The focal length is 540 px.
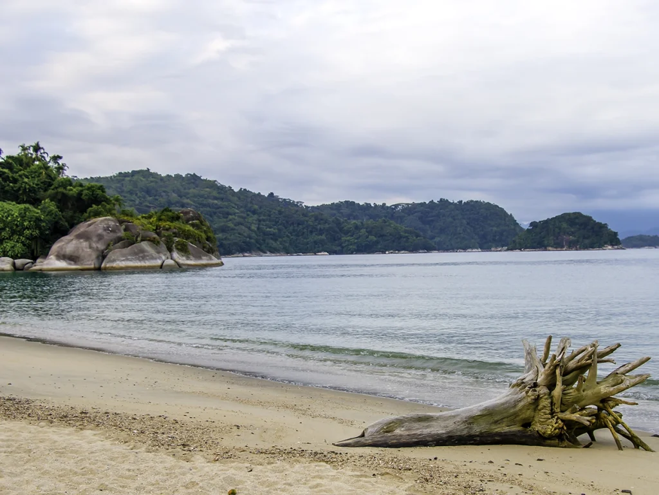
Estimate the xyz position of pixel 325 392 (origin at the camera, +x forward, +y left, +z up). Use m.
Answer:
(10.83, 0.07, -2.92)

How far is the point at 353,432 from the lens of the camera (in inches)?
295

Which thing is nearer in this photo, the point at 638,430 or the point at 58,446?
the point at 58,446

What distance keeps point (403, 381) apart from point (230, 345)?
7.19 metres

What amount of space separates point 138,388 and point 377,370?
19.2 feet

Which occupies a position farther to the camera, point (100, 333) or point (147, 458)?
point (100, 333)

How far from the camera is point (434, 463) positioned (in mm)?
5891

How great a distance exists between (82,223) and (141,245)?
8979 millimetres

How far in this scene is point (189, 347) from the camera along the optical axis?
16.9m

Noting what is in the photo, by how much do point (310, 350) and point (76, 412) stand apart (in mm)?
9341

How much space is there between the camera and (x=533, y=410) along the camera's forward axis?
7.06 meters

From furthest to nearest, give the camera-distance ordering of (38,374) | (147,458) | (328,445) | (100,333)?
(100,333) > (38,374) > (328,445) > (147,458)

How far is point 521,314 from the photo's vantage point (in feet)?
83.7

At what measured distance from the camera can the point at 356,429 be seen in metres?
7.64

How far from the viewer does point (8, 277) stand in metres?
55.5

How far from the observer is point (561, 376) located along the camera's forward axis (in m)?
7.01

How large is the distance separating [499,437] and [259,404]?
13.7ft

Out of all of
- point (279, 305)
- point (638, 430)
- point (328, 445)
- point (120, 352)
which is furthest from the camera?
point (279, 305)

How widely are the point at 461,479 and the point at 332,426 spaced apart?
2.78 meters

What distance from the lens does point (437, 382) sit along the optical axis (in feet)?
39.5

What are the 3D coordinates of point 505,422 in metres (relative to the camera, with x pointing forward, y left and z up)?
(6.96, -2.29, -2.27)

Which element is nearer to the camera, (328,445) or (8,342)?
(328,445)

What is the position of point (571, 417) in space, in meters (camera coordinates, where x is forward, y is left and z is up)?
(6.76, -3.06, -2.14)
